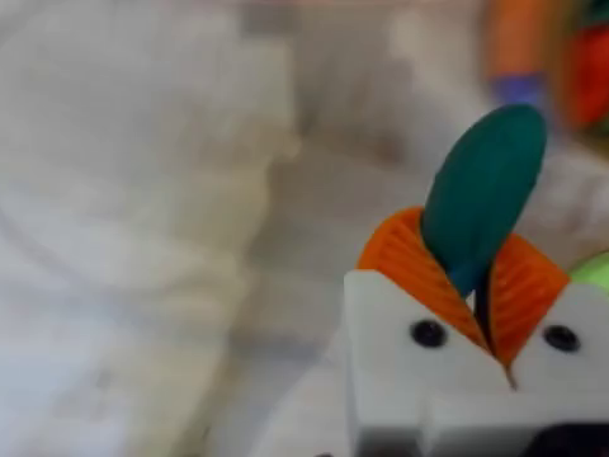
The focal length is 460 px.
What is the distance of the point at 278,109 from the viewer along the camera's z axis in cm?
30.4

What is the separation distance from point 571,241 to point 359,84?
0.21m

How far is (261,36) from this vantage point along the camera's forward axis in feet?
0.95

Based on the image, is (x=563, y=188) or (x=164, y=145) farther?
(x=563, y=188)

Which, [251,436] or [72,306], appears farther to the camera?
[251,436]

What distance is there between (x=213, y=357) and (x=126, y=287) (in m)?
0.08

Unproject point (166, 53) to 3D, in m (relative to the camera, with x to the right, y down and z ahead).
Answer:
(-0.083, -0.106, 0.286)

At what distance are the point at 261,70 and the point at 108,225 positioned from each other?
0.14m

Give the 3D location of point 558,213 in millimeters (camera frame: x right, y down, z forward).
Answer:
(200, -12, 353)

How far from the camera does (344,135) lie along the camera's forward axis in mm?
314

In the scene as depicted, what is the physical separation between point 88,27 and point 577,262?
1.278 ft

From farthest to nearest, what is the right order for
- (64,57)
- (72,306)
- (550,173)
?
(550,173)
(72,306)
(64,57)

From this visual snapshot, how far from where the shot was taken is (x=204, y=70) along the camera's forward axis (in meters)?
0.29

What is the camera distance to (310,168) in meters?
0.32

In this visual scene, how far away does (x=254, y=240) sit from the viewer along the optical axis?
32.2 cm

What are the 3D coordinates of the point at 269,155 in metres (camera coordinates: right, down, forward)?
(-0.023, -0.049, 0.310)

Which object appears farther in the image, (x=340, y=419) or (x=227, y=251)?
(x=340, y=419)

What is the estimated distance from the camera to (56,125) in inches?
11.32

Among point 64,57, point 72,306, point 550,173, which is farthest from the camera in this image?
point 550,173

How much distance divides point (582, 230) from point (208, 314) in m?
0.30

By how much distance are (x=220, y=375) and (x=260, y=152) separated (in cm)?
16.3

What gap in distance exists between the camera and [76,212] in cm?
30.1

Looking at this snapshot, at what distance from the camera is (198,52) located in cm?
28.8
